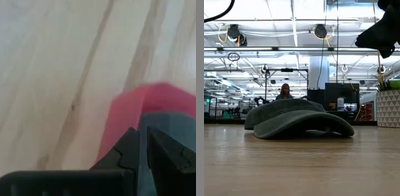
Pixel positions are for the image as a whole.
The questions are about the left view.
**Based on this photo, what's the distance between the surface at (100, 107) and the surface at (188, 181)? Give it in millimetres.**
around 137 millimetres

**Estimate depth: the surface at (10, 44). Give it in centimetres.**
around 15.4 centimetres

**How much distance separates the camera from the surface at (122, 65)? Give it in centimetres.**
around 18.9 centimetres

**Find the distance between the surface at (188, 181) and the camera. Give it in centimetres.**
around 4.7 centimetres

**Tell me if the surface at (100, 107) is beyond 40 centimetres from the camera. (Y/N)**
N

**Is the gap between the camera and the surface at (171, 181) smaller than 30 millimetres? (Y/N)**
N

